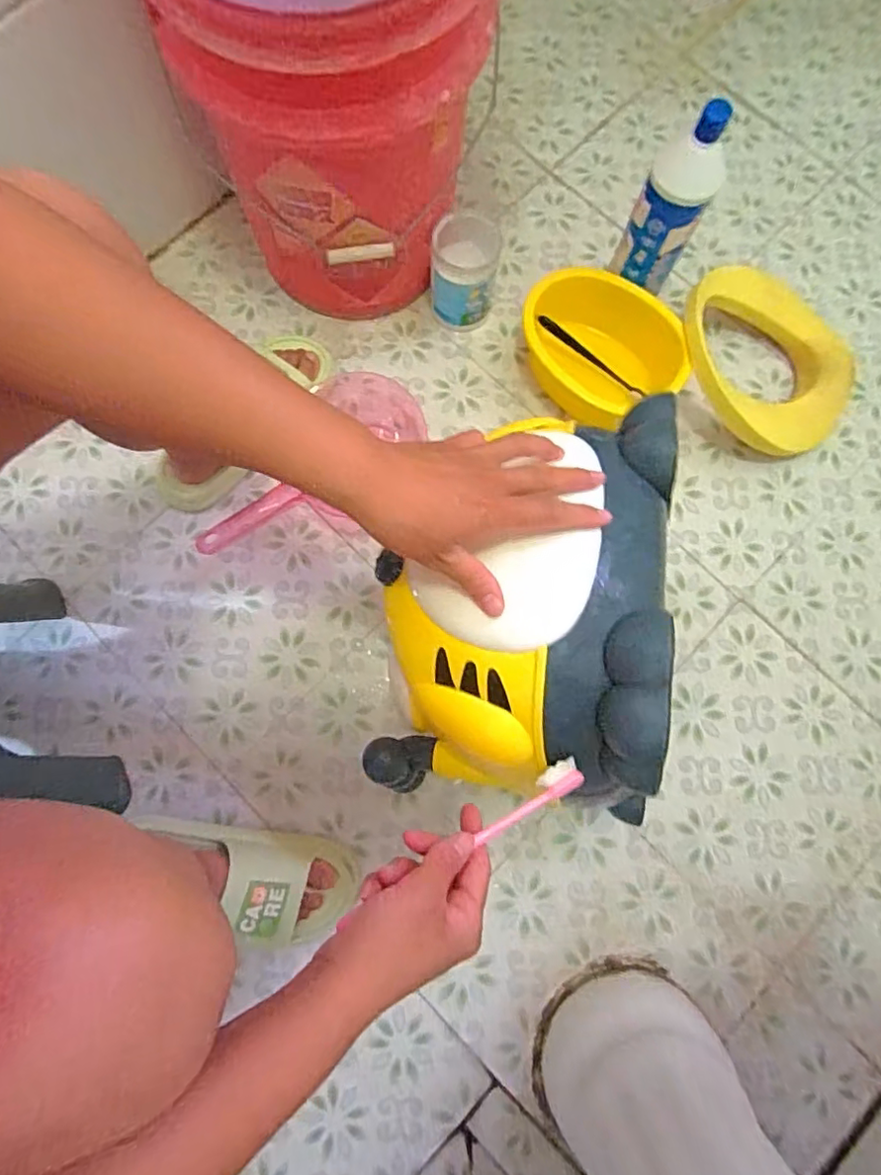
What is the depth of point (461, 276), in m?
0.71
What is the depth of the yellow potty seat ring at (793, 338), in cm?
73.6
